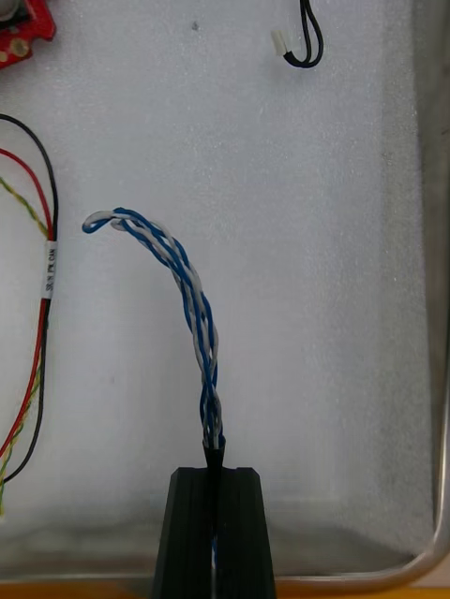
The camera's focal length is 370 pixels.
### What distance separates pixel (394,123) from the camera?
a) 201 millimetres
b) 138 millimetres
b) 138 millimetres

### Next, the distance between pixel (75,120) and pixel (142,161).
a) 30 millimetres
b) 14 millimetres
a) 30 millimetres

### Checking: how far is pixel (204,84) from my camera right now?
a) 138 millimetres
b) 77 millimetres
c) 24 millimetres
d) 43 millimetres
a) 138 millimetres

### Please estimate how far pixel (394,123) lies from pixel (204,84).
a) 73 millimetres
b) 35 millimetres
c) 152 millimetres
a) 73 millimetres

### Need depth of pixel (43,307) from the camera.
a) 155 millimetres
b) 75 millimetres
a) 155 millimetres

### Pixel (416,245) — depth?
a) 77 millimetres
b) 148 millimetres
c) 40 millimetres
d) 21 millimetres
b) 148 millimetres

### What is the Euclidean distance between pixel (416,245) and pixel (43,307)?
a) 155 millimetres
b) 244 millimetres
a) 155 millimetres

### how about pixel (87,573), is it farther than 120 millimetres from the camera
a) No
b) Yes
b) Yes

